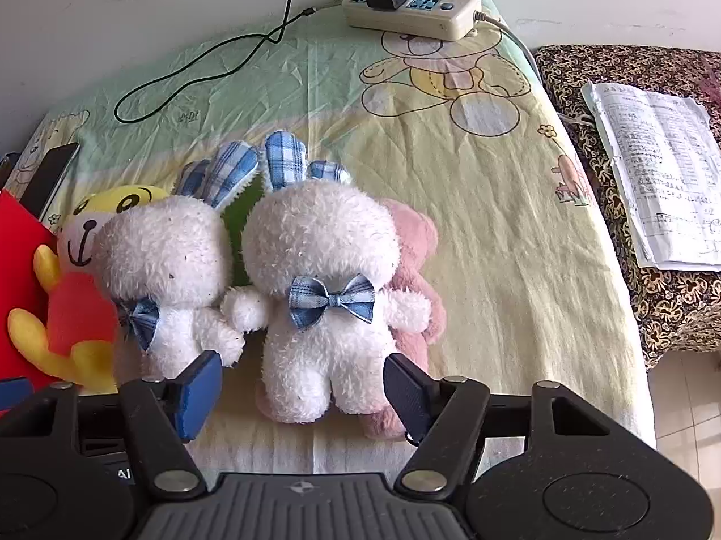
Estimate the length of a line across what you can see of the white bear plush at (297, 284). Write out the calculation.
Physical size ≈ 9.5 cm
Endpoints: (226, 316), (397, 240)
Size in the image = √((397 − 226)² + (316 − 240)²) = 187 px
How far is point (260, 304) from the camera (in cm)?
21.5
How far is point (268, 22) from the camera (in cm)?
55.7
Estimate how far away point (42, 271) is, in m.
0.318
